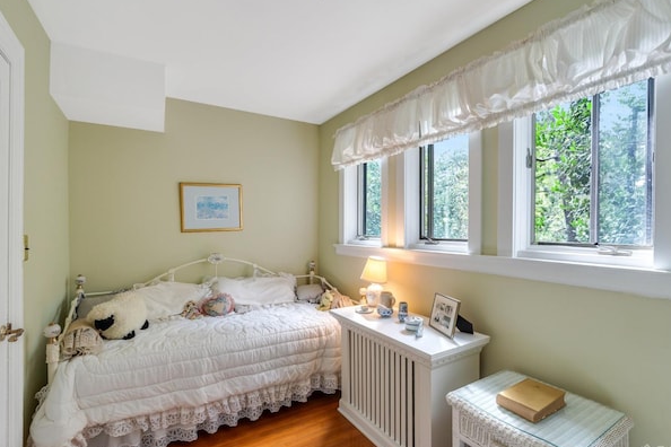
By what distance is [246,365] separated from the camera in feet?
7.34

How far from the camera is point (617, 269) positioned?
1280 mm

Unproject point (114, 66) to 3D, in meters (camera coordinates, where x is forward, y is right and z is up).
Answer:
(2.28, -1.54, 1.10)

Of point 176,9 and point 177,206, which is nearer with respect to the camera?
point 176,9

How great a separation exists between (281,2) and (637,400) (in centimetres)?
244

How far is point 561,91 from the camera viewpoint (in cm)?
142

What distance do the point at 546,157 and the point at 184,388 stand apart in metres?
2.53

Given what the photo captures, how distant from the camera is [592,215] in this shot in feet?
4.88

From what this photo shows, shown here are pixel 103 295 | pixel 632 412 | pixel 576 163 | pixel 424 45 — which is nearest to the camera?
pixel 632 412

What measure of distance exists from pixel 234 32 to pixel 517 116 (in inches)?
66.7

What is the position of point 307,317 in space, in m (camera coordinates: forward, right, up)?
(2.64, -0.23, -0.78)

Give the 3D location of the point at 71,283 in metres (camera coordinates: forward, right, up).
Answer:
(2.64, -2.14, -0.49)

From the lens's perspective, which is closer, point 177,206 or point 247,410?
point 247,410

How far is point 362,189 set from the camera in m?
3.23

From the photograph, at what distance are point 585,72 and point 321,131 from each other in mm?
2680

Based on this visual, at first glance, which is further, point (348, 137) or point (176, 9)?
point (348, 137)

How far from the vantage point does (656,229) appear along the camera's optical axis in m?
1.20

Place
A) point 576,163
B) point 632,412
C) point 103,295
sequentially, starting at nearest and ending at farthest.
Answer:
point 632,412 → point 576,163 → point 103,295

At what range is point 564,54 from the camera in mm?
1364

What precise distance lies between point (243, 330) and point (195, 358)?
36 cm

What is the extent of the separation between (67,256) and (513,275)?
3197 millimetres

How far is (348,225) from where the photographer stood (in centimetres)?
322

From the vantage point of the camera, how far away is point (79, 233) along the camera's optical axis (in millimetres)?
2664
